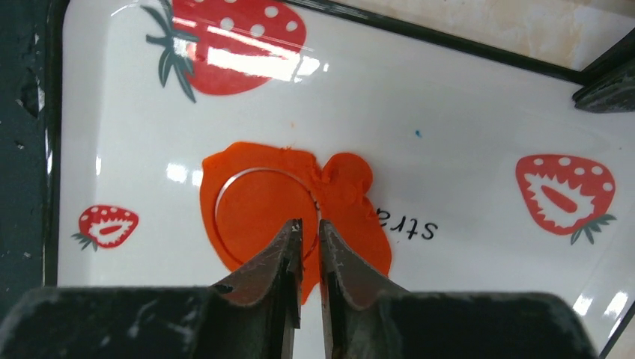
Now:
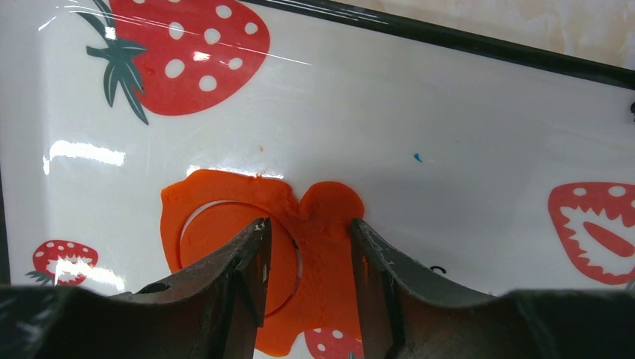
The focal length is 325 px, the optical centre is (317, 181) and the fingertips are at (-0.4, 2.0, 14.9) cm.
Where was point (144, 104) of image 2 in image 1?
[194, 85]
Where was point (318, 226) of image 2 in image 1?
[336, 190]
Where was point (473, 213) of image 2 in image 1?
[460, 179]
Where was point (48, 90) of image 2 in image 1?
[107, 71]
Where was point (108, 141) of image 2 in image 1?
[158, 117]
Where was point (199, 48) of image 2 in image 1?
[245, 40]
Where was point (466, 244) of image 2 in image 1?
[454, 204]
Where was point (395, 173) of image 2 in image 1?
[400, 147]
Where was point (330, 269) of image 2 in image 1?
[342, 227]
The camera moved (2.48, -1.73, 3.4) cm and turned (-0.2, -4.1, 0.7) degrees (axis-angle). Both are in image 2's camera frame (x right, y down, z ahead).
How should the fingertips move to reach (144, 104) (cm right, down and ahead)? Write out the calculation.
In image 1: (194, 85)
Lens distortion: small
Without the rotation = (194, 85) rotated by (0.2, 4.1, -0.7) degrees = (219, 87)
Parallax in x = 219 - 144 = 75 px
Pixels from centre = 219 - 317 = -98 px
Depth = (focal length * move right - pixels from centre * move ahead) / parallax = (325 * 2.48 - (-98) * 3.4) / 75 = (806 - (-333.2)) / 75 = 1139.2 / 75 = 15.2 cm
Right of the camera = (x - centre x) * depth / focal length = (144 - 317) * 15.2 / 325 = -8.1 cm
Down from the camera = (y - centre y) * depth / focal length = (104 - 181) * 15.2 / 325 = -3.6 cm
From the fingertips = (right, down, depth) - fingertips = (-8.1, -3.6, 15.2) - (-0.4, 2.0, 14.9) = (-7.7, -5.6, 0.3) cm
If I closed now, would that point be between the fingertips? no
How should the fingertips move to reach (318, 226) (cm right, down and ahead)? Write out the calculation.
In image 1: (336, 190)
Lens distortion: small
Without the rotation = (336, 190) rotated by (0.2, 4.1, -0.7) degrees = (360, 189)
Parallax in x = 360 - 318 = 42 px
Pixels from centre = 360 - 317 = 43 px
Depth = (focal length * move right - pixels from centre * move ahead) / parallax = (325 * 2.48 - 43 * 3.4) / 42 = (806 - 146.2) / 42 = 659.8 / 42 = 15.7 cm
Right of the camera = (x - centre x) * depth / focal length = (318 - 317) * 15.7 / 325 = 0.0 cm
Down from the camera = (y - centre y) * depth / focal length = (226 - 181) * 15.7 / 325 = 2.2 cm
From the fingertips = (right, down, depth) - fingertips = (0.0, 2.2, 15.7) - (-0.4, 2.0, 14.9) = (0.4, 0.2, 0.8) cm
If I closed now, would that point be between the fingertips? yes
